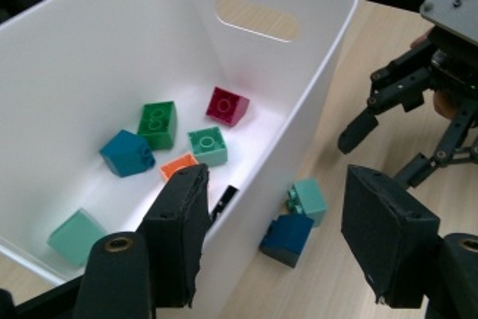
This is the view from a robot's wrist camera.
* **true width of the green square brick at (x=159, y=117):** 0.036 m.
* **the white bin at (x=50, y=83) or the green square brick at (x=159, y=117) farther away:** The green square brick.
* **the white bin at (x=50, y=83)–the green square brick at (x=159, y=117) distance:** 0.103 m.
